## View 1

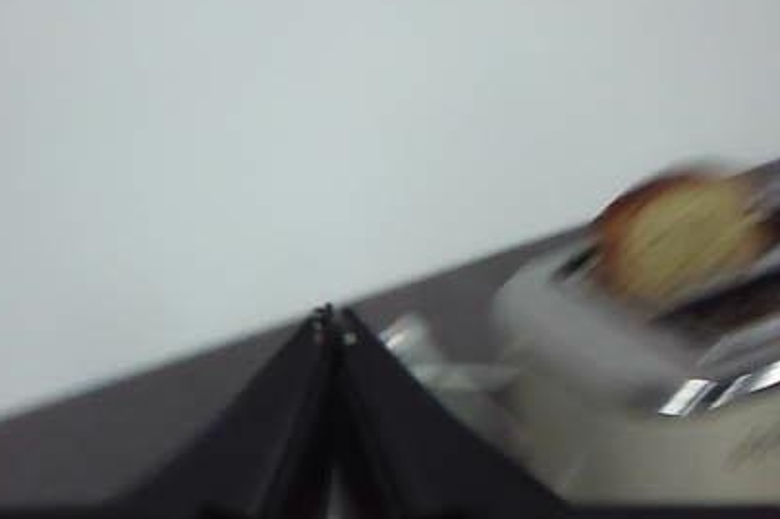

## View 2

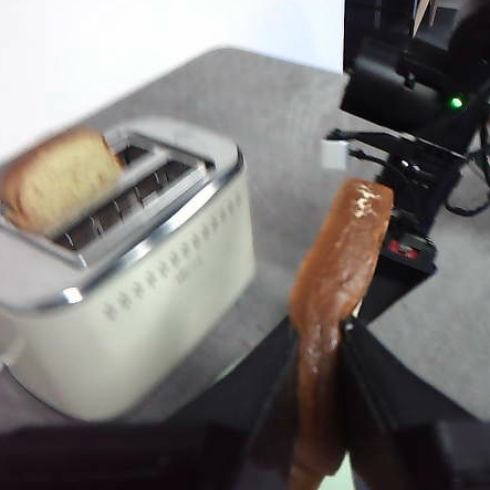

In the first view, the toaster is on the right.
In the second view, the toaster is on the left.
